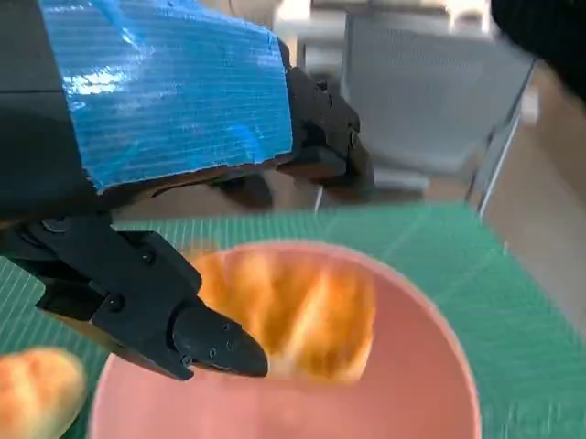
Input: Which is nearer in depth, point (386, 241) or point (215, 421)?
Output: Point (215, 421)
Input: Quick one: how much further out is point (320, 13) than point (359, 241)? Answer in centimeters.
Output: Approximately 53.3 cm
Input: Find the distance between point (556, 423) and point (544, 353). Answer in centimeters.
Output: Approximately 6.5 cm
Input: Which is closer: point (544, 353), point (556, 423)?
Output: Point (556, 423)
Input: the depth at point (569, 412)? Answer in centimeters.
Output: Approximately 27.8 cm
